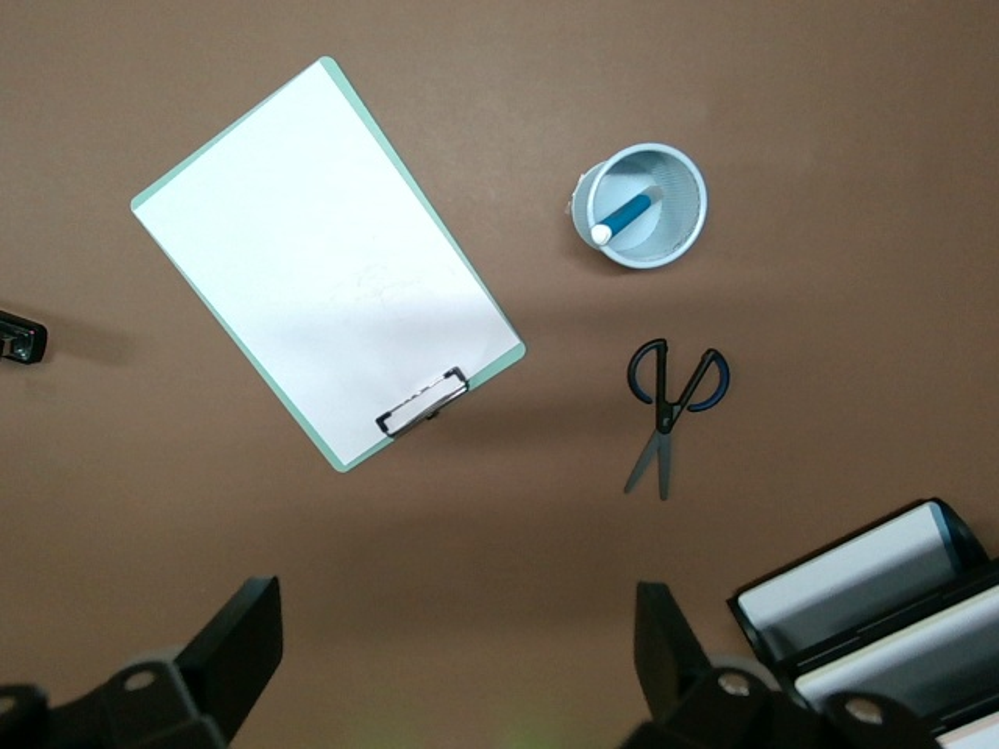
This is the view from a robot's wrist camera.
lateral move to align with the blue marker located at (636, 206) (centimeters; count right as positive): 12.0
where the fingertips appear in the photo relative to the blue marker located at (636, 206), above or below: below
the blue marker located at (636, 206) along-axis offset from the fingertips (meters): 0.338
